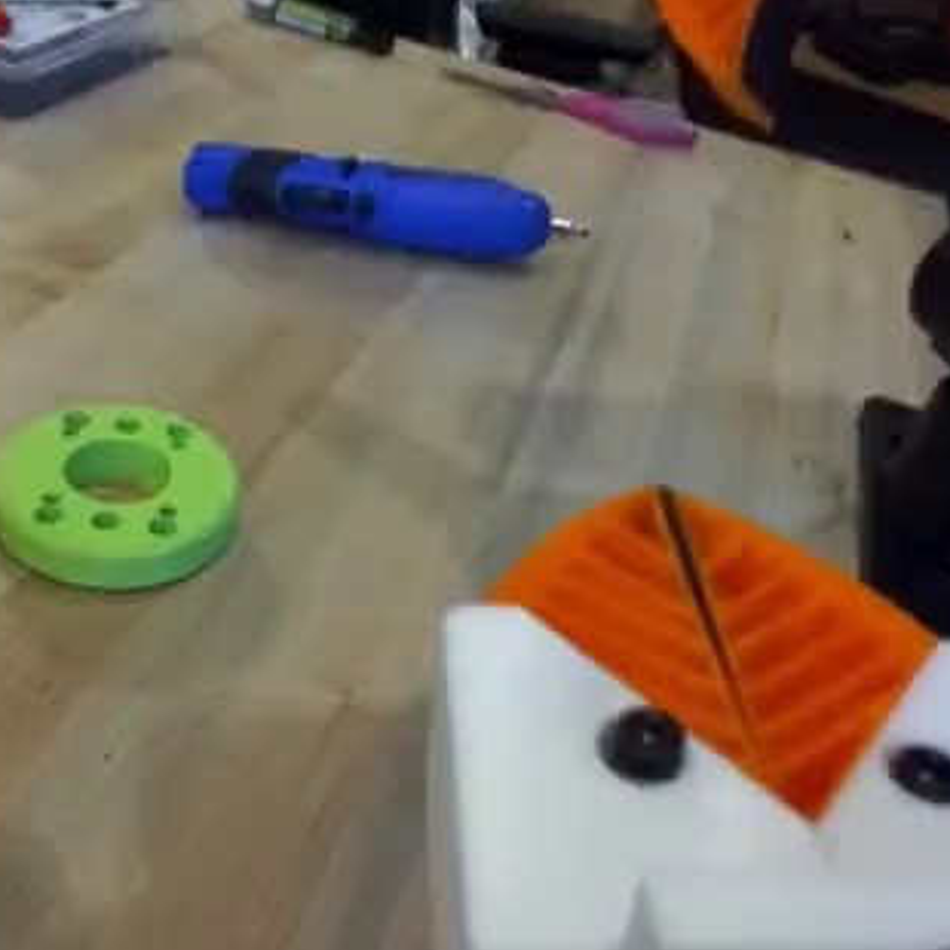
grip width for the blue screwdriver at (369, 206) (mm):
45
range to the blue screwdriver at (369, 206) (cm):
60.9
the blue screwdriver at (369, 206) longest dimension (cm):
23.8
